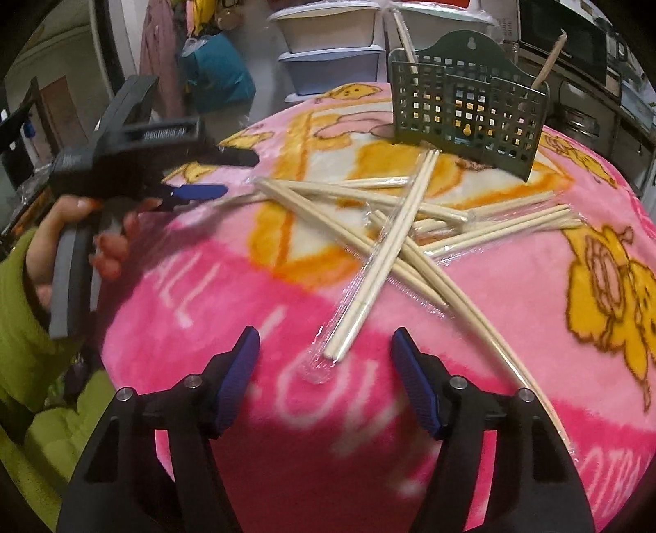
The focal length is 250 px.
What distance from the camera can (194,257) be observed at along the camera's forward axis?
0.184 m

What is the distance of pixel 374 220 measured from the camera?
167mm

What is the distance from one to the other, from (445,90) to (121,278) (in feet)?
1.236

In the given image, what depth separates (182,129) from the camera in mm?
128

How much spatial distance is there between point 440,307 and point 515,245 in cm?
8.9

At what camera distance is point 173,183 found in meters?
0.300

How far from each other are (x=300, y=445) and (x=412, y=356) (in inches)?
2.49

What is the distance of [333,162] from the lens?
0.251m

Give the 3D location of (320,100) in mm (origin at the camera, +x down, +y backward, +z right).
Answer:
(-385, -483, -10)

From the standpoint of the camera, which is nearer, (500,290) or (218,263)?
(500,290)

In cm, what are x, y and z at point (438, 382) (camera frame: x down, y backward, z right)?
(3.9, -7.4, 3.9)

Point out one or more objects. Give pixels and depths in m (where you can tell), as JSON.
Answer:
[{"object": "microwave", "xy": [574, 41]}, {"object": "teal bag", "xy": [217, 78], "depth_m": 0.720}, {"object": "pink cartoon blanket", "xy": [287, 410], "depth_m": 0.104}, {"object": "dark green lattice utensil basket", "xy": [463, 107], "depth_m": 0.194}]

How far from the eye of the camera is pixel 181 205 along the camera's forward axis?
0.228 metres

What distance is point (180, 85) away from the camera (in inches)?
30.96

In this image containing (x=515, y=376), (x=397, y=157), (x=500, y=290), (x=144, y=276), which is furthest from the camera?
(x=397, y=157)

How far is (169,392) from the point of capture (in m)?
0.066

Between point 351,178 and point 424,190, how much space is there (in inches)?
3.13

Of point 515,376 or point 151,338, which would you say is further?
point 151,338
